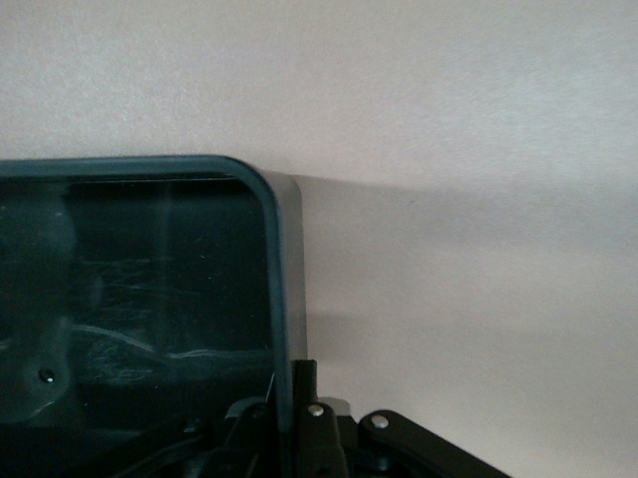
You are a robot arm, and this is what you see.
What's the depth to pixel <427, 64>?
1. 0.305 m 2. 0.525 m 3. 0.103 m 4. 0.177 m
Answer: 4. 0.177 m
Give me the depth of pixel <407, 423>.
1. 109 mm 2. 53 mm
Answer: 1. 109 mm
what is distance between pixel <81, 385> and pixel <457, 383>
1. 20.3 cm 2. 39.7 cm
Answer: 1. 20.3 cm
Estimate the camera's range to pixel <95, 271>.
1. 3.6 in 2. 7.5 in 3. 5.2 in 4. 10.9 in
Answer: 2. 7.5 in
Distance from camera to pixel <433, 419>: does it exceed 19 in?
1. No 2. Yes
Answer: 1. No
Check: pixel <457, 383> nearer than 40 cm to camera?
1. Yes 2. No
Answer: 1. Yes
